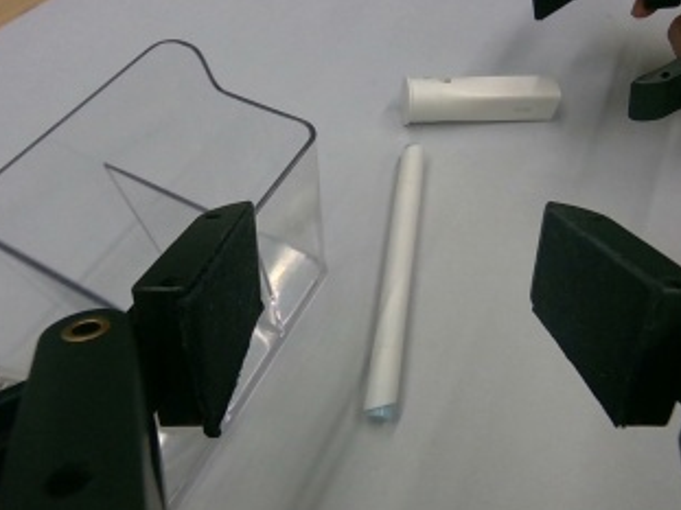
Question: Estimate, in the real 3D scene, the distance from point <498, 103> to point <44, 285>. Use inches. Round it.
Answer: The distance is about 9 in.

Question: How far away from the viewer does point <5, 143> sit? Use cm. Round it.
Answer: Maybe 28 cm.

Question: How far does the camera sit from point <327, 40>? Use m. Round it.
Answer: Looks like 0.33 m.

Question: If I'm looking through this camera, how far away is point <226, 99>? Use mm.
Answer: Its depth is about 171 mm.

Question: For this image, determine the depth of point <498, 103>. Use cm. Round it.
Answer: Maybe 27 cm.

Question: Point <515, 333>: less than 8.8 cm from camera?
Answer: no

